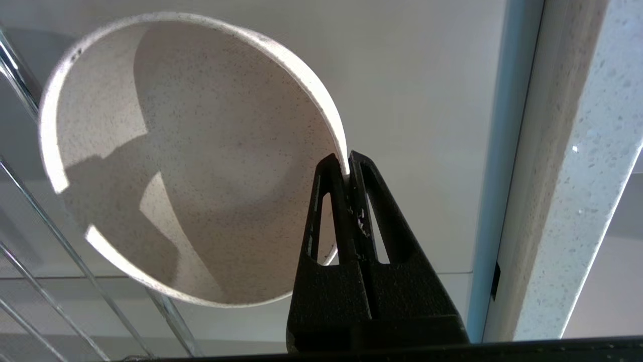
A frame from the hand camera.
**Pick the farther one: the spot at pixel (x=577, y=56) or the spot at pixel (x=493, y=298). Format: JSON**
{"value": "spot at pixel (x=493, y=298)"}

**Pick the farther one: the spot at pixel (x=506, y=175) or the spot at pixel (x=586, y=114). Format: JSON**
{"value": "spot at pixel (x=506, y=175)"}

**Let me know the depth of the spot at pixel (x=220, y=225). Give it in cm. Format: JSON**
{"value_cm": 18.8}

